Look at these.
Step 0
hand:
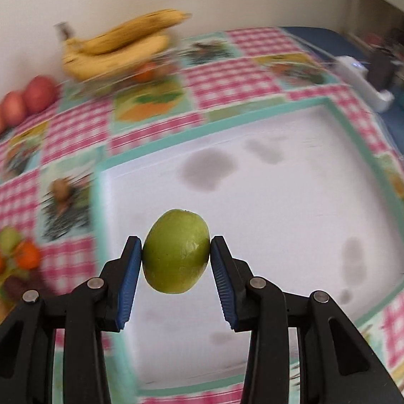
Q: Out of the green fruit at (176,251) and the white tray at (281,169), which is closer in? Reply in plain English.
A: Between the white tray at (281,169) and the green fruit at (176,251), the nearer to the camera turns out to be the green fruit.
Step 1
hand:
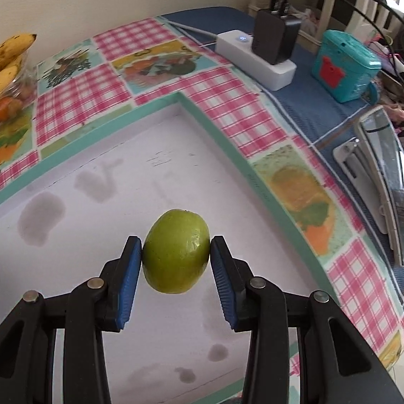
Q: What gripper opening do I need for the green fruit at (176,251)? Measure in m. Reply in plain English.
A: To grasp the green fruit at (176,251), the gripper must open about 0.035 m.
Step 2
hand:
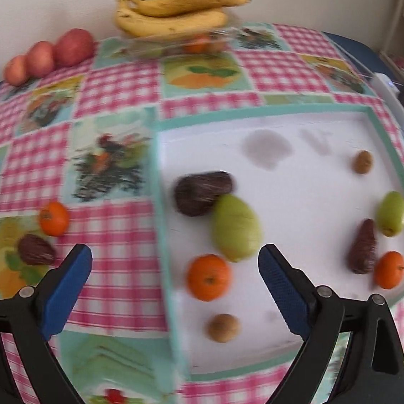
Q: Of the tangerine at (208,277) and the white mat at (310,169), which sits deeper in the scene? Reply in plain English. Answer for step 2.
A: Comparing the white mat at (310,169) and the tangerine at (208,277), the more distant object is the white mat.
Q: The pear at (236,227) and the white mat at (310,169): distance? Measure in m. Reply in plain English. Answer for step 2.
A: Measured in 3D, the distance from the pear at (236,227) to the white mat at (310,169) is 0.117 m.
